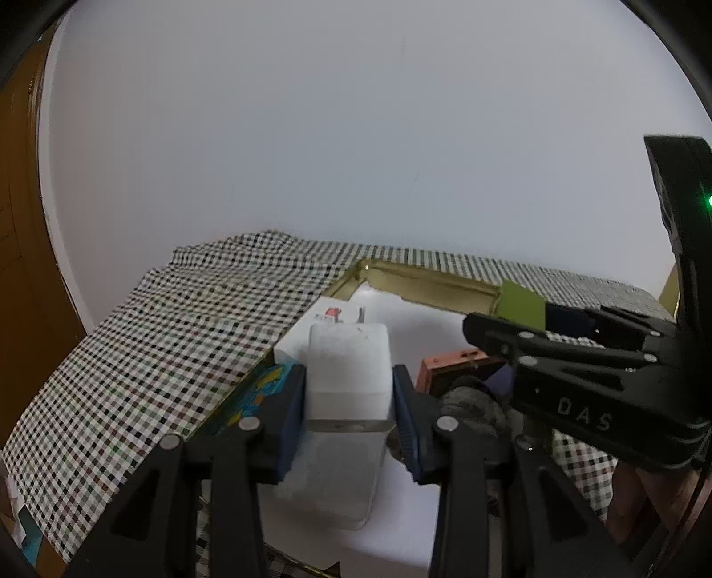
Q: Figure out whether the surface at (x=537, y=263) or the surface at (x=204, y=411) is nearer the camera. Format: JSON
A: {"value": "surface at (x=204, y=411)"}
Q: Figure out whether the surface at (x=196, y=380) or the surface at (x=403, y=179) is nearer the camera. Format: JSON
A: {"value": "surface at (x=196, y=380)"}
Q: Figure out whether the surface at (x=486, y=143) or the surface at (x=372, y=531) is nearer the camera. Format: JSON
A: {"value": "surface at (x=372, y=531)"}
